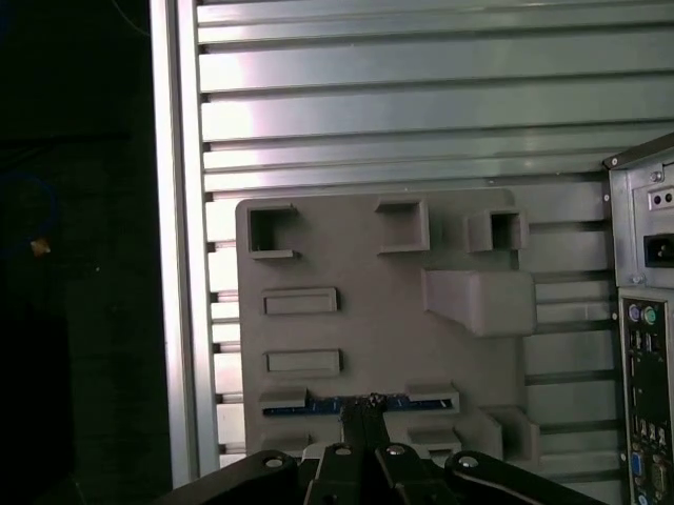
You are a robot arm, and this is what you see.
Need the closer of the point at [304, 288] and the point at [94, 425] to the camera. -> The point at [304, 288].
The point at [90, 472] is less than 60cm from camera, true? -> No.
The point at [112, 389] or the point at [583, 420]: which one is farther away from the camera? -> The point at [112, 389].
